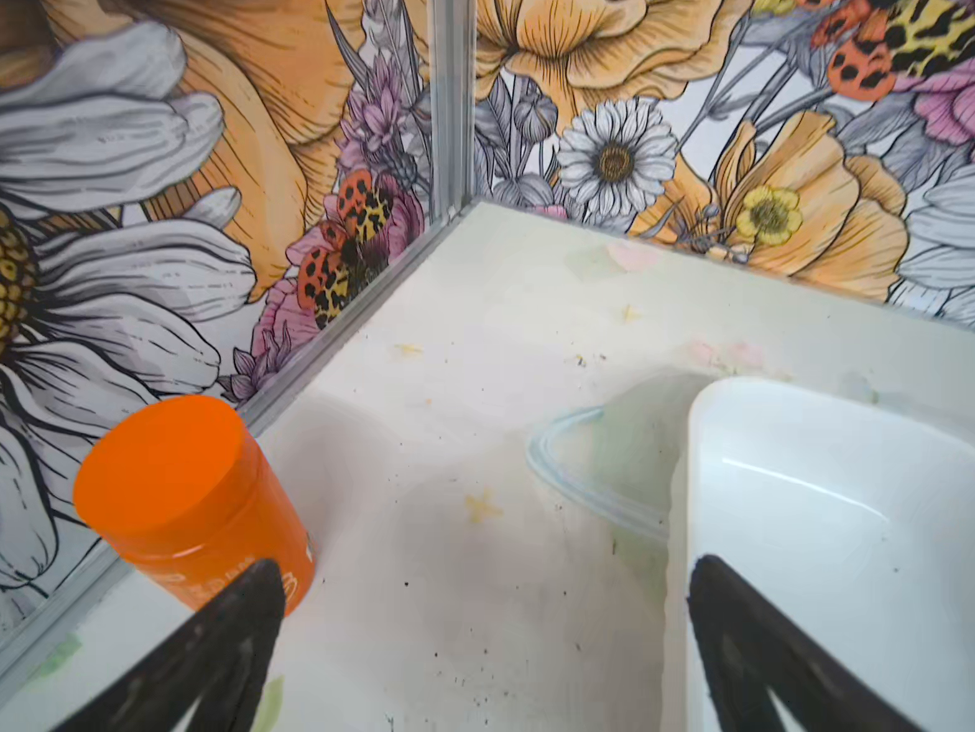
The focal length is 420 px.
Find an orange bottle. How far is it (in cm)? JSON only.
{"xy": [178, 492], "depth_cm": 13.7}
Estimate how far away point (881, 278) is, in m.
0.431
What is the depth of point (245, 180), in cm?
29.1
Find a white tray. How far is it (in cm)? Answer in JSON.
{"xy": [899, 543], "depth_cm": 24.4}
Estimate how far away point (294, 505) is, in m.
0.248
